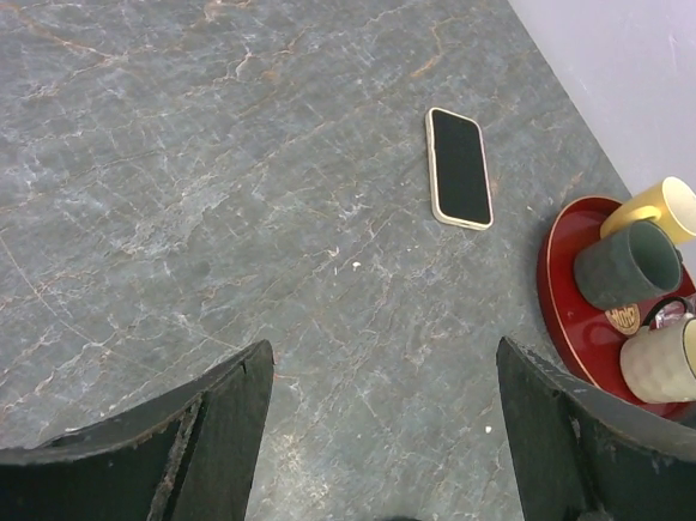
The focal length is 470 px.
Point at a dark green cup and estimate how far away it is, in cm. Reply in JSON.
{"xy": [629, 264], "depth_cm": 50.8}
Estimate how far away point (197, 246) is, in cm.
38.0
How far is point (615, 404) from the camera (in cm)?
9.2
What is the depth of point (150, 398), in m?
0.33
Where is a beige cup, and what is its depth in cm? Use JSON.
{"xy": [671, 359], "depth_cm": 50.5}
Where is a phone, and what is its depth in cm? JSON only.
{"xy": [460, 167], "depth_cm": 54.3}
